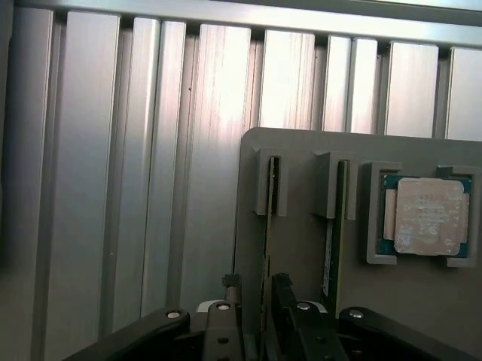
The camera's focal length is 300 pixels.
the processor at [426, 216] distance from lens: 165 millimeters
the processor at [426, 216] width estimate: 50 millimeters
